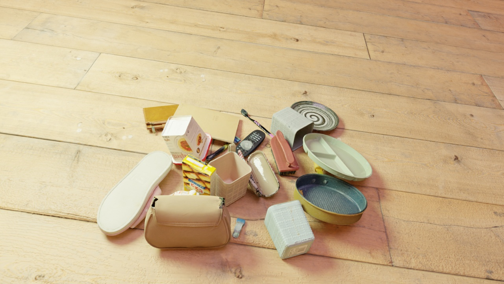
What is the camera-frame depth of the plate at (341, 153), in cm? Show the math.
Edges: (302, 139), (370, 176)
True size across the line of sight ~ 23.5 cm
Size in the image = sqrt((370 - 302)**2 + (176 - 139)**2) = 77 px
Focal length ~ 360 px
Distance from the camera = focal length * true size / size in the image = 360 * 23.5 / 77 = 109.9 cm
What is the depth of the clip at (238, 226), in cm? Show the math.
Edges: (241, 218), (236, 238)
True size across the line of sight ~ 5.3 cm
Size in the image = sqrt((241 - 236)**2 + (238 - 218)**2) = 21 px
Distance from the camera = focal length * true size / size in the image = 360 * 5.3 / 21 = 90.9 cm
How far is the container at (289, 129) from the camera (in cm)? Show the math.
Edges: (273, 114), (303, 137)
True size across the line of sight ~ 12.3 cm
Size in the image = sqrt((303 - 273)**2 + (137 - 114)**2) = 38 px
Distance from the camera = focal length * true size / size in the image = 360 * 12.3 / 38 = 116.5 cm
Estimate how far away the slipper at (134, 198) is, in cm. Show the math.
Edges: (158, 151), (105, 234)
True size across the line of sight ~ 26.2 cm
Size in the image = sqrt((158 - 105)**2 + (234 - 151)**2) = 98 px
Distance from the camera = focal length * true size / size in the image = 360 * 26.2 / 98 = 96.2 cm
